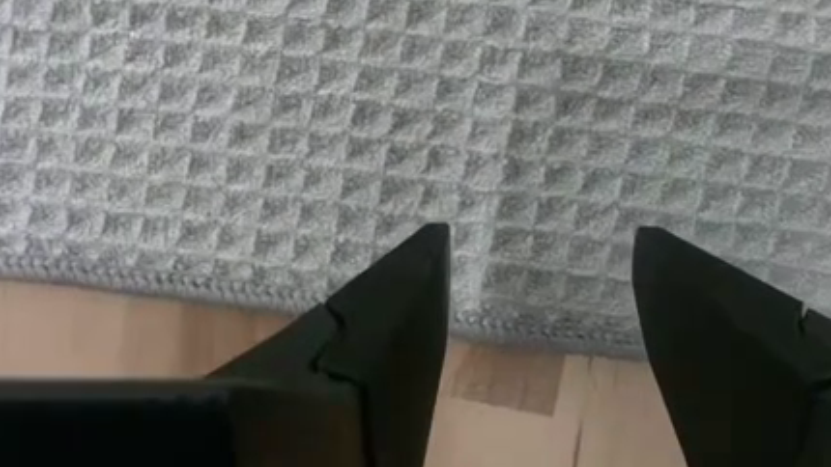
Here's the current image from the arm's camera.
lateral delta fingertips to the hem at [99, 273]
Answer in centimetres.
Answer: left by 9.2
